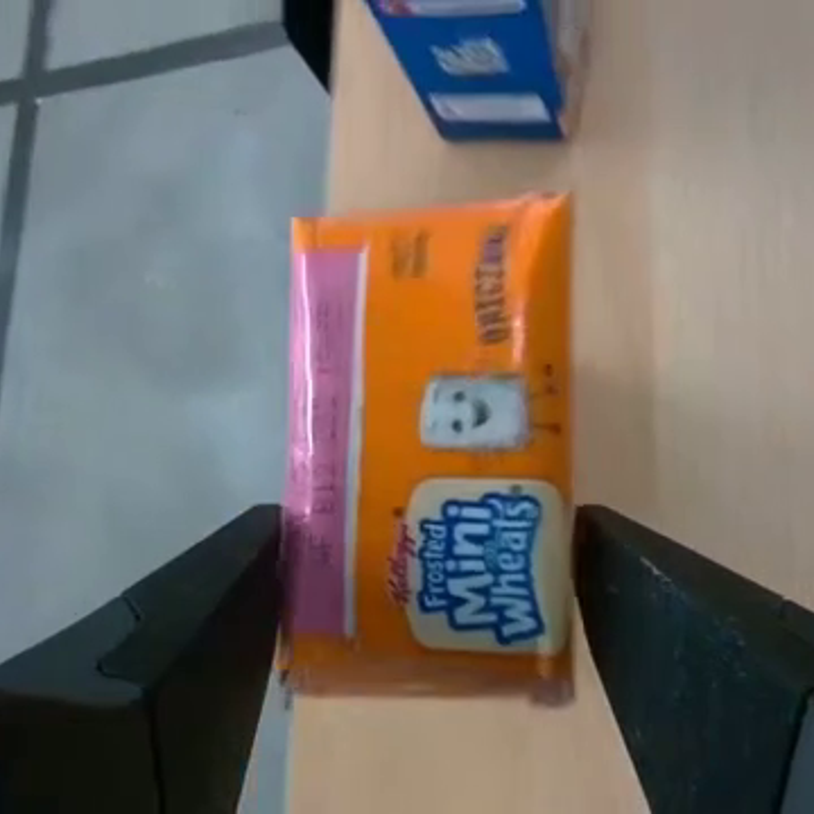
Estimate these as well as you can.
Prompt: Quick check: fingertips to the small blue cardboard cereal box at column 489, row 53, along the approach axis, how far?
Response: About 11.0 centimetres along the axis.

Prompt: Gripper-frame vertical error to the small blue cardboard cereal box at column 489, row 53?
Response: Offset is 7.8 centimetres up.

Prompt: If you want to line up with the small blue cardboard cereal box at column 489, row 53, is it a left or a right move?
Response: Right, no doubt.

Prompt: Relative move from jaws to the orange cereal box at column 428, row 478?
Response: 0.3 centimetres to the left, 1.5 centimetres up and 1.0 centimetres back from the fingertips.

